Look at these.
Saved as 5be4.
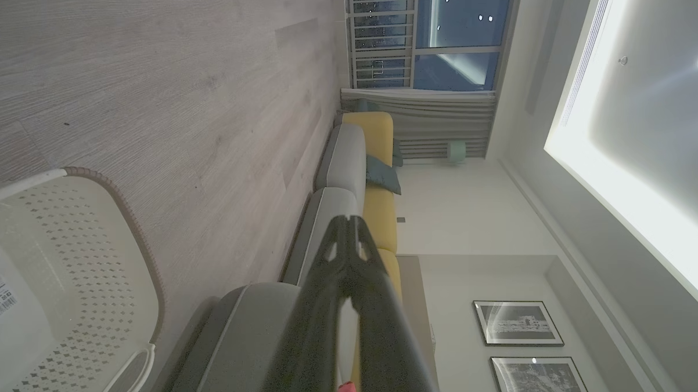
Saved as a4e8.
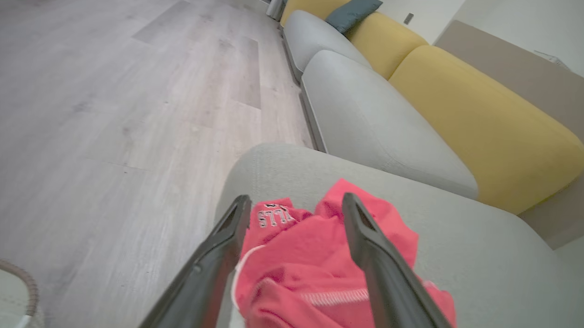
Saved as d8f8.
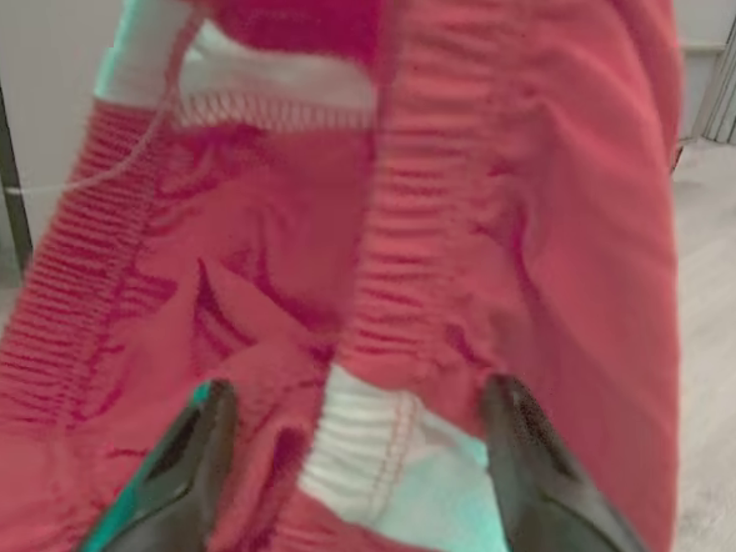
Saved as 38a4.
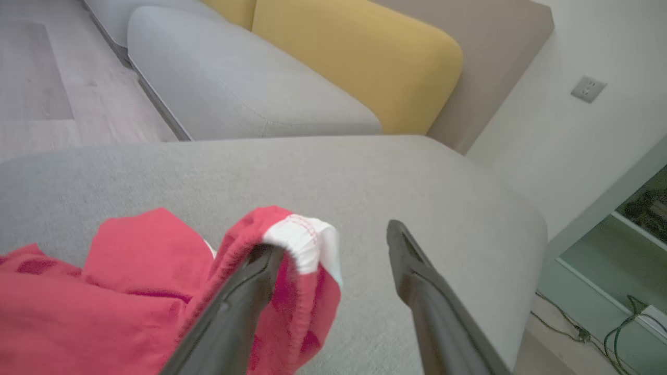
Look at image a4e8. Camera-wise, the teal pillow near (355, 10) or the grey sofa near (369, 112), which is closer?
The grey sofa.
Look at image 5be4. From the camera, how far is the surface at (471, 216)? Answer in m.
Approximately 3.32m.
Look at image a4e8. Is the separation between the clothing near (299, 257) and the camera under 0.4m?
Yep.
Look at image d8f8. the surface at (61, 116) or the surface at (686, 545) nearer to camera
The surface at (686, 545).
